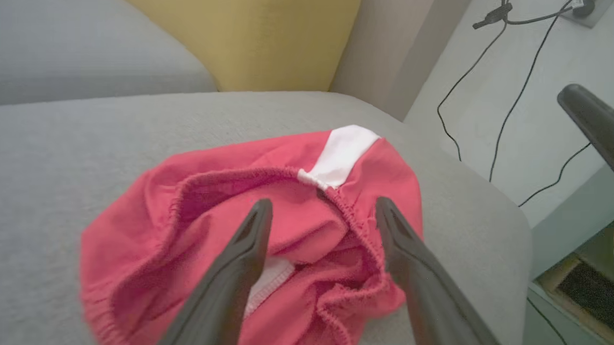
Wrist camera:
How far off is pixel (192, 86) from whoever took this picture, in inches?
Around 21.2 in
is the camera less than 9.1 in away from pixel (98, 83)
No
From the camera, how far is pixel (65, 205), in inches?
Around 6.9 in
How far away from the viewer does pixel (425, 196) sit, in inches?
Around 13.2 in
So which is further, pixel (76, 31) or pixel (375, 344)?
Pixel (76, 31)
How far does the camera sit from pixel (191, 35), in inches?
Around 25.2 in
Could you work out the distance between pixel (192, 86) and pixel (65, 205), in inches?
Around 16.4 in
